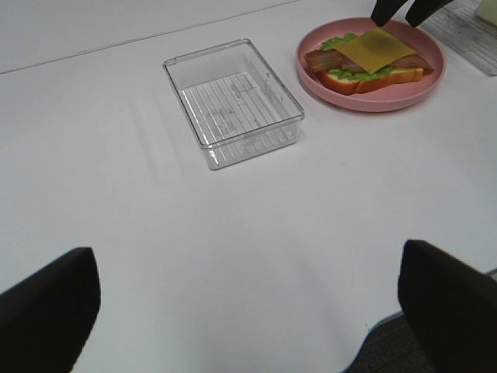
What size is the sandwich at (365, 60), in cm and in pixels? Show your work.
Physical size ≈ 15.0 cm
Edges: (313, 72), (415, 50)
Size in the image = √((415 - 313)² + (72 - 50)²) = 104 px
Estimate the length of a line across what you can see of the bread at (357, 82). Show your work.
Physical size ≈ 14.1 cm
Edges: (322, 84), (421, 79)
Size in the image = √((421 - 322)² + (84 - 79)²) = 99 px
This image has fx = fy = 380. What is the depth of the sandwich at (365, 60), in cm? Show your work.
Depth = focal length × physical size / size in the image = 380 × 15.0 / 104 = 54.8 cm
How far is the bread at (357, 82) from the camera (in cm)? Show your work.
Depth = focal length × physical size / size in the image = 380 × 14.1 / 99 = 54.1 cm
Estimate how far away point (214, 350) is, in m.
0.34
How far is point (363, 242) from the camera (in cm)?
39.7
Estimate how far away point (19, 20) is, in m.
0.75
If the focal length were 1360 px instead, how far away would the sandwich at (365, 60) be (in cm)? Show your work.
Depth = focal length × physical size / size in the image = 1360 × 15.0 / 104 = 196.2 cm
